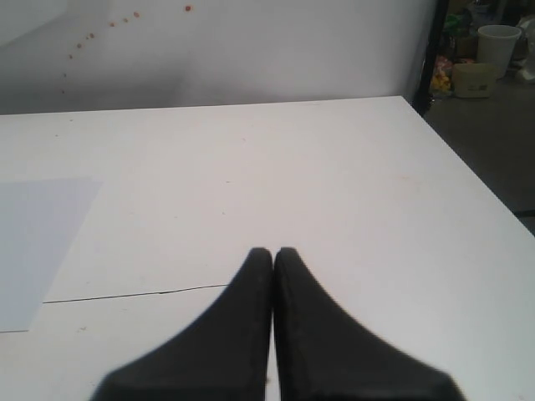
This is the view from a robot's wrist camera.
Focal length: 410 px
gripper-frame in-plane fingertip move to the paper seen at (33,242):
0.225 m to the left, 0.121 m down
